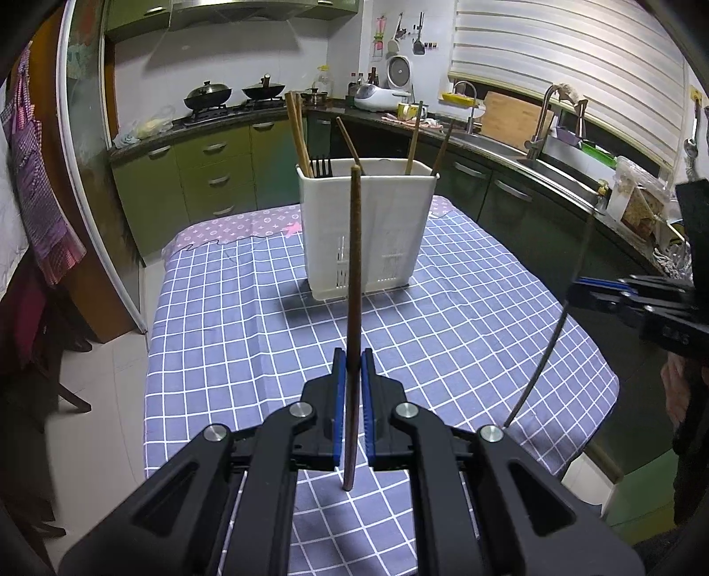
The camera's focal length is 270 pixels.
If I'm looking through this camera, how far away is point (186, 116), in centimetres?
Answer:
About 139.6 centimetres.
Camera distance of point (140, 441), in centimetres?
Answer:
About 70.8 centimetres.
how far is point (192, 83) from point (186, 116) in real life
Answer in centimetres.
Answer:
About 26.1 centimetres.
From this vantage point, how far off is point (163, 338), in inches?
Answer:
About 10.8 inches.
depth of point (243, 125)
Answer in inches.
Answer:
About 51.6 inches.
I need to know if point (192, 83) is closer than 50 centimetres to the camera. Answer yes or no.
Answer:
No.
